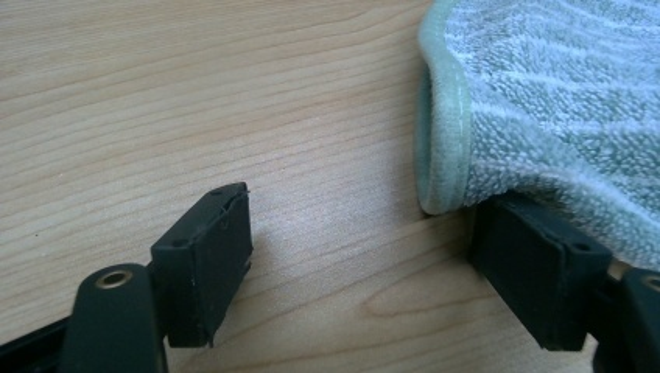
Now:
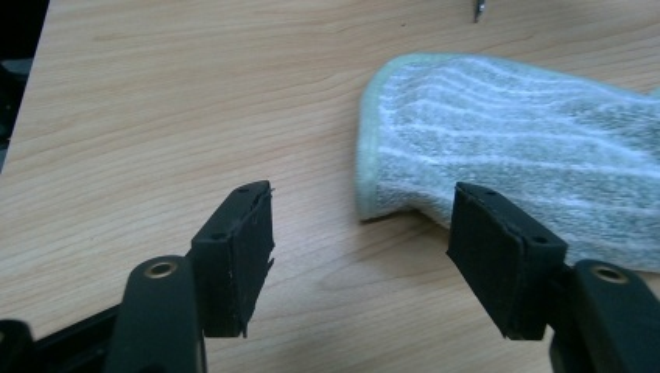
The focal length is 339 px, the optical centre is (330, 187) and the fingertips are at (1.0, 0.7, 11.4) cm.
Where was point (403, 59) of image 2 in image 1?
out of view
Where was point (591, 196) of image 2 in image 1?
out of view
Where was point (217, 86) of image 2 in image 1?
[213, 24]
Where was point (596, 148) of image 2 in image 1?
out of view
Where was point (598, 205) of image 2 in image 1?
out of view
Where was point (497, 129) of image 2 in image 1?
[645, 79]
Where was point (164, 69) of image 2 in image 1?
[143, 1]
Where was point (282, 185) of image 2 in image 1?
[305, 160]
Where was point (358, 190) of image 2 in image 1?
[441, 174]
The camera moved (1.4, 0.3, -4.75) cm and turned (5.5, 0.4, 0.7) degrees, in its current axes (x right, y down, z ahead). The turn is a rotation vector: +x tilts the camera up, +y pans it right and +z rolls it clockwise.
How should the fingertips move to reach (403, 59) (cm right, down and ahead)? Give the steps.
In image 1: out of view, so can't triangulate
Depth by eye ≈ 19.2 cm
Right of the camera = (x - centre x) * depth / focal length = (403 - 330) * 19.2 / 339 = 4.1 cm
Down from the camera = (y - centre y) * depth / focal length = (59 - 187) * 19.2 / 339 = -7.2 cm
Offset = (right, down, depth) - fingertips = (4.1, -7.2, 19.2) - (1.0, 0.7, 11.4) = (3.1, -7.9, 7.8) cm
Between the fingers? no
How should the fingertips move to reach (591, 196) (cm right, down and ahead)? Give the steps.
In image 1: out of view, so can't triangulate
Depth by eye ≈ 12.8 cm
Right of the camera ≈ 10.0 cm
Down from the camera ≈ 0.3 cm
Offset = (right, down, depth) - fingertips = (10.0, 0.3, 12.8) - (1.0, 0.7, 11.4) = (9.0, -0.4, 1.4) cm
Between the fingers? no
